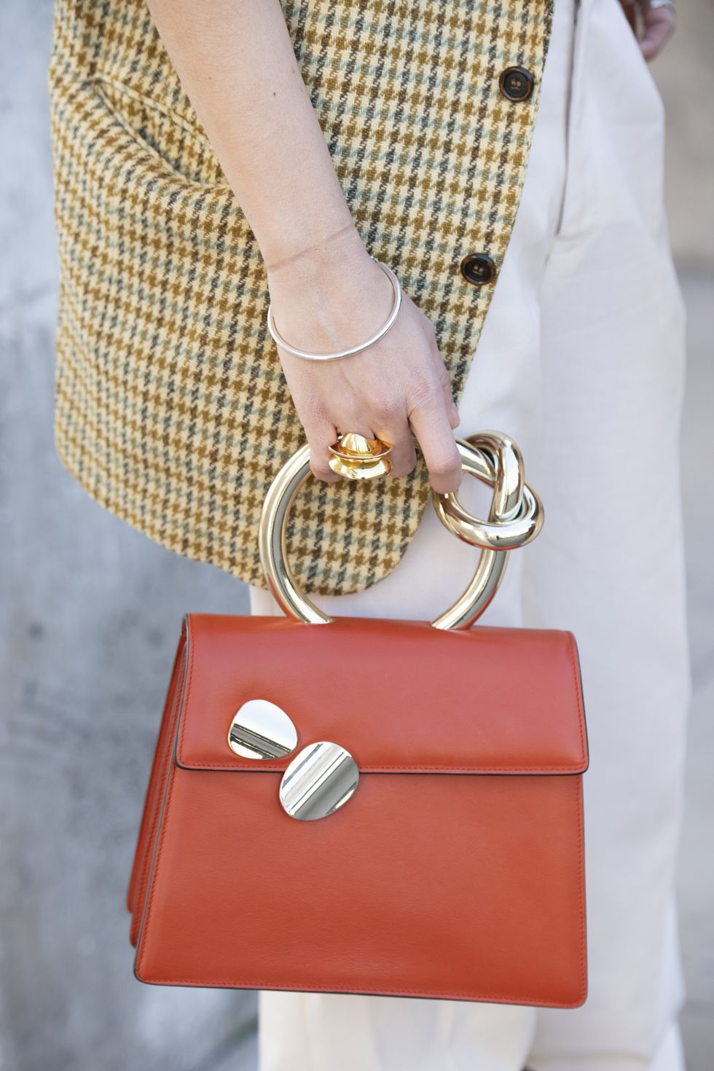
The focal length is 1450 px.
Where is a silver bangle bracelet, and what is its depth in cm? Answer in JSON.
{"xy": [351, 348], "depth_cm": 72.2}
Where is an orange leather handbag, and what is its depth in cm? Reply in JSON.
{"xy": [373, 788], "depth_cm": 76.4}
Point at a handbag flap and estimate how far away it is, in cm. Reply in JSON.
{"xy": [387, 695], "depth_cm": 76.4}
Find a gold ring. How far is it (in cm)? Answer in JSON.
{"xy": [360, 456], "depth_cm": 74.1}
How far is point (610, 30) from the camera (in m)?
0.803
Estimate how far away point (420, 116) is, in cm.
76.0
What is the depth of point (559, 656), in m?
0.781
